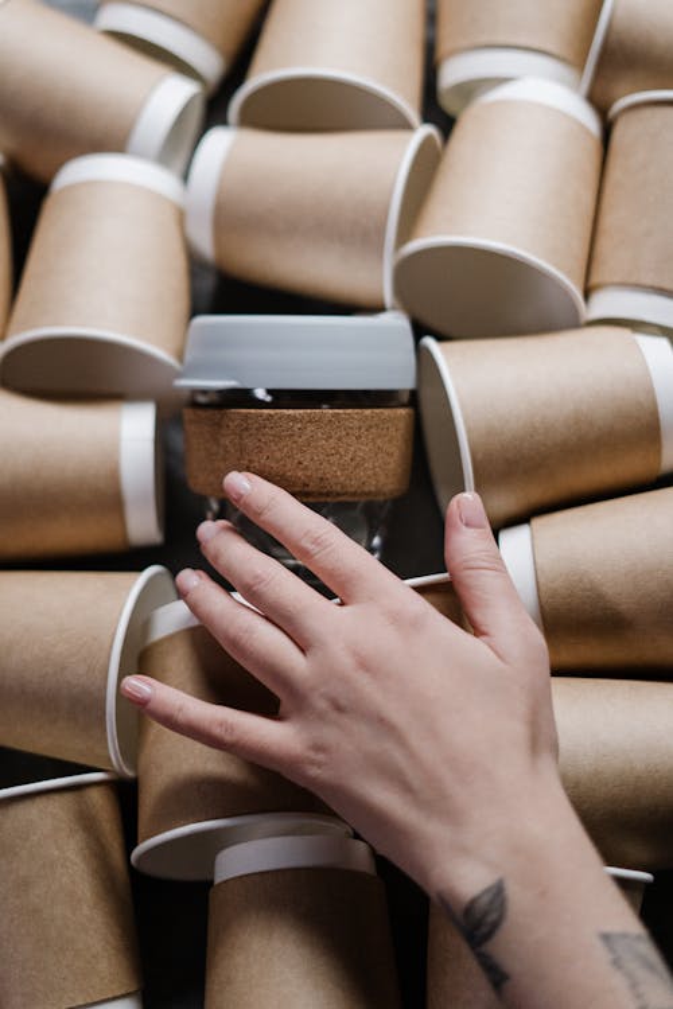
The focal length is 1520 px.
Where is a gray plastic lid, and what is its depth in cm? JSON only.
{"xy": [299, 353], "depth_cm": 58.3}
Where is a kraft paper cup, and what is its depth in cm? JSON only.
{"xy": [202, 774], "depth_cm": 57.2}
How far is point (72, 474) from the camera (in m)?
0.635
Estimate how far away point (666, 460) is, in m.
0.623
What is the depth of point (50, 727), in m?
0.610
